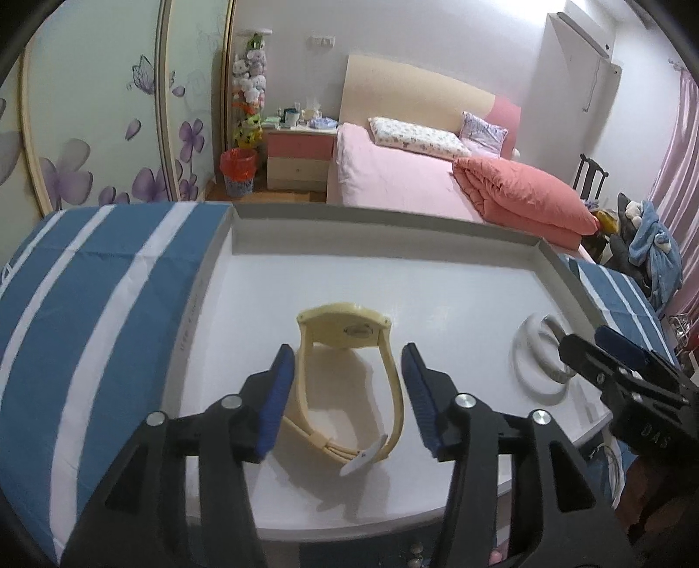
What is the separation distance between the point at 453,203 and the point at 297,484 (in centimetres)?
115.4

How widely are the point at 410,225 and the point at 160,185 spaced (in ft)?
4.500

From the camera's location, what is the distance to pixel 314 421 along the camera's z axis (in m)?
0.121

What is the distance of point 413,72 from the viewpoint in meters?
1.417

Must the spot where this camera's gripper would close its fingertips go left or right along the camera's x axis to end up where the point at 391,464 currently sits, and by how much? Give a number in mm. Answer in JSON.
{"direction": "right", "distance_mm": 21}

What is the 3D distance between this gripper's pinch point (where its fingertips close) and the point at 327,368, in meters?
0.022

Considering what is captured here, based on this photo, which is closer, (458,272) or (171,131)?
(458,272)

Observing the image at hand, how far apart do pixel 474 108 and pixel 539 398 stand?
217.5 cm

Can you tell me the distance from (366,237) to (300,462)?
0.559 ft

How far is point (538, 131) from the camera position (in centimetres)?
168.3

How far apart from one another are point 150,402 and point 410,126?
192.8 cm

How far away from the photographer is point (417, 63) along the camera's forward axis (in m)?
1.396

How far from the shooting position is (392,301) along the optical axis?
188 millimetres

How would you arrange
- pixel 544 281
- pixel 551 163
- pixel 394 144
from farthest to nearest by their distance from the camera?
pixel 551 163 > pixel 394 144 > pixel 544 281

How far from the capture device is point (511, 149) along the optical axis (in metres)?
1.743

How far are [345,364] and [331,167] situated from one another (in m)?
1.544

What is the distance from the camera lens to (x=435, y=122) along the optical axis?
1.668 metres

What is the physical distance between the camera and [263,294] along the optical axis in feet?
0.567

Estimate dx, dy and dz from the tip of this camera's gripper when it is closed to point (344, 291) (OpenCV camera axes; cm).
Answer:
(-0.3, -3.0, 5.7)

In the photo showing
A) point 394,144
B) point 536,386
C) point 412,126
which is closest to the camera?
point 536,386

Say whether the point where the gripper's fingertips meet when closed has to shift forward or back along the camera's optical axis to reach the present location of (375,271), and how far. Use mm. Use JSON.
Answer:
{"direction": "forward", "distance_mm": 76}

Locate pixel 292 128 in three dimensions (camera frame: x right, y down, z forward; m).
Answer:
(-0.357, -0.988, 1.469)

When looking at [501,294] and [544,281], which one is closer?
[501,294]

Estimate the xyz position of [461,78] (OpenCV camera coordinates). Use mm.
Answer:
(854, -1564, 1451)

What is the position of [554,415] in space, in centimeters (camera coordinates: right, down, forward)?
(14.3, 9.1, 13.0)

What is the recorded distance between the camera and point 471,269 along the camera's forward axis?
0.230 metres
